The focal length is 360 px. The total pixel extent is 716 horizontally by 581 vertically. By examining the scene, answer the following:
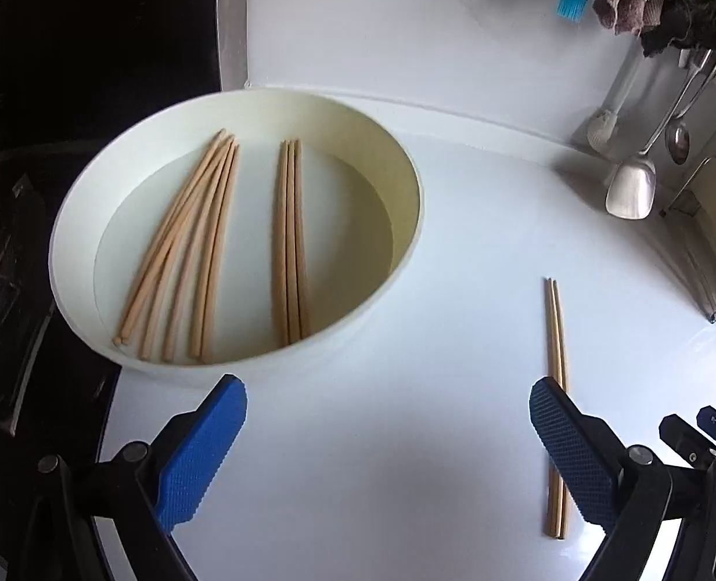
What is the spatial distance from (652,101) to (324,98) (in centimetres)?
44.6

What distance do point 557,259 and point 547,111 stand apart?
0.696 feet

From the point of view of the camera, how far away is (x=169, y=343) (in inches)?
8.42

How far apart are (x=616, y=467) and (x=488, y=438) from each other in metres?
0.19

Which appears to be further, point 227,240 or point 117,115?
point 117,115

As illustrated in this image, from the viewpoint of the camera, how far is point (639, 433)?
231 millimetres

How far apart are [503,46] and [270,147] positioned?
292 millimetres

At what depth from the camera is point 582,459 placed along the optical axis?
0.07m

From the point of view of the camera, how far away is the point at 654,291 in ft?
1.08

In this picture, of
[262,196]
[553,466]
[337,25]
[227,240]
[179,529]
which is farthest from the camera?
[337,25]

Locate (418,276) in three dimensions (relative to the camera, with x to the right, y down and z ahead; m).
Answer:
(0.052, -0.012, 0.303)

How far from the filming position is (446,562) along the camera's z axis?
0.586 feet

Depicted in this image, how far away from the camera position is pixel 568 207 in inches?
15.28

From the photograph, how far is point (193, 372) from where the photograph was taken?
0.15 m

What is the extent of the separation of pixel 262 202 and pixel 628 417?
0.39 metres

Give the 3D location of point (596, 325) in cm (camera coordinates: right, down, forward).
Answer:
(23.3, 3.6, 29.3)

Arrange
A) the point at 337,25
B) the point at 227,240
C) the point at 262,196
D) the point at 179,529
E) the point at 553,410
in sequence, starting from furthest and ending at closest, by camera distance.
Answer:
1. the point at 337,25
2. the point at 262,196
3. the point at 227,240
4. the point at 179,529
5. the point at 553,410

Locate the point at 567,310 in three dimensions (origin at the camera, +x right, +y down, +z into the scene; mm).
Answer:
(198, 21, 299)

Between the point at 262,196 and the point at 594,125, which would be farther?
the point at 594,125

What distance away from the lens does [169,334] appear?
0.714ft

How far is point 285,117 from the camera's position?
1.075 feet

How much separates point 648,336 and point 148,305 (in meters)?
0.47

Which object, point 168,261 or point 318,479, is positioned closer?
point 318,479
